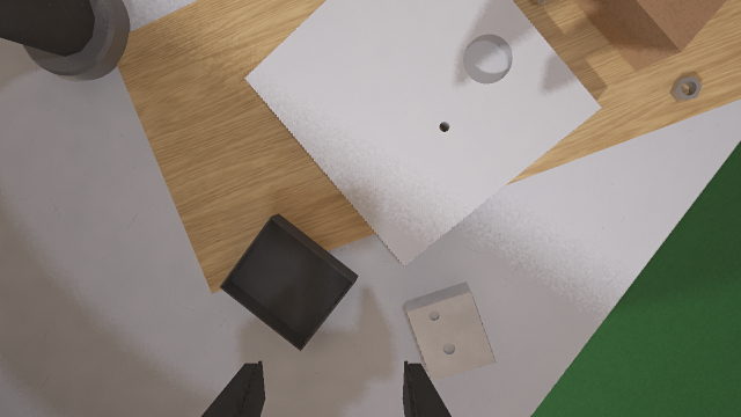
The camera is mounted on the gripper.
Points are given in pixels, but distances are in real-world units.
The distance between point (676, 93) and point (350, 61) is 25.0 centimeters.
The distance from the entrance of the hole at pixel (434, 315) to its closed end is 0.4 centimeters.
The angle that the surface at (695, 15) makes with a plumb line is 61 deg.
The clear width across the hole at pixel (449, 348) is 1.0 centimeters.
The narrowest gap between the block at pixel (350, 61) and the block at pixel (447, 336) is 3.6 centimeters.
